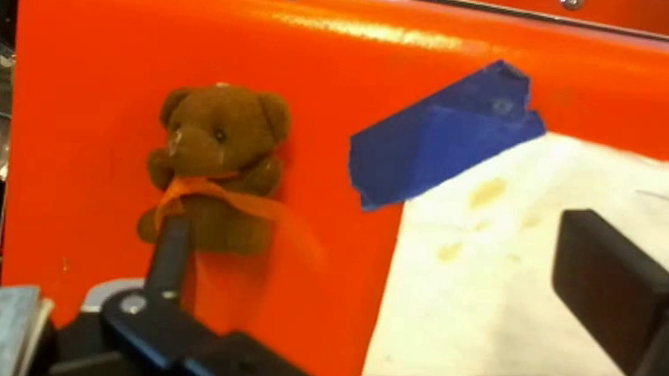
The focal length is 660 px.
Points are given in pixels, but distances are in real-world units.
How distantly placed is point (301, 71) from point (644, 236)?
0.116 meters

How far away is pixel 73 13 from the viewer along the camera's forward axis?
21.7cm

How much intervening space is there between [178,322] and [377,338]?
0.135 metres

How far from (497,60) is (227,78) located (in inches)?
3.35

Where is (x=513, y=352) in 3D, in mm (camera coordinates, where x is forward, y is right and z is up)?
(230, 58, -54)

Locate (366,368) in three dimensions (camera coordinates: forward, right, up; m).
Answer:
(0.240, 0.011, -0.064)

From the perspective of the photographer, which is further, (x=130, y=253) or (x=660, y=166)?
(x=130, y=253)

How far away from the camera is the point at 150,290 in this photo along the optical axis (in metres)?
0.119

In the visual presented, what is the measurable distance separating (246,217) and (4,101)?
43.8 cm

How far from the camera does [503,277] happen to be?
0.224 metres

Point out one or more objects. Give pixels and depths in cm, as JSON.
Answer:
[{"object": "teddy bear", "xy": [220, 134], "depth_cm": 19.2}]

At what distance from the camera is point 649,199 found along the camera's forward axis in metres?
0.211

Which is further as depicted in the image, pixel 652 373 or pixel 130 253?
pixel 130 253

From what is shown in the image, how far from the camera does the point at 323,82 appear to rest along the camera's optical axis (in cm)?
21.4

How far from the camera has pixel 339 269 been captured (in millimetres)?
232

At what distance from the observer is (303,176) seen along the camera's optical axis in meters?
0.224

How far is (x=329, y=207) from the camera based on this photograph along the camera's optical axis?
0.226m

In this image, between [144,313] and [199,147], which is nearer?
[144,313]
